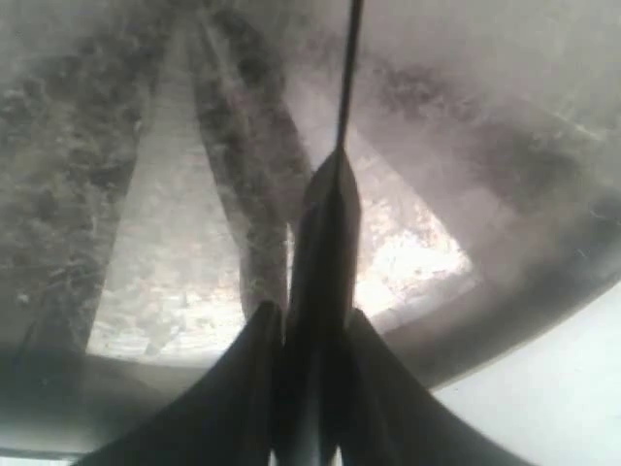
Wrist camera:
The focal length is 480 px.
The z-distance from the camera to the surface at column 225, row 402 is 72 millimeters.
Judging by eye, the surface at column 555, row 434 is 223 millimeters from the camera.
Along the camera's viewing axis, the surface at column 364, row 369 is 82 millimeters out.
The surface at column 550, row 422 lies at roughly 216 millimeters from the camera.
In camera coordinates, the surface at column 348, row 337 has a depth of 94 millimeters.
In this image, the depth of the surface at column 147, row 442 is roughly 62 millimeters.
The segment joining the surface at column 550, row 422 and the surface at column 407, row 416 has a length of 186 millimeters.
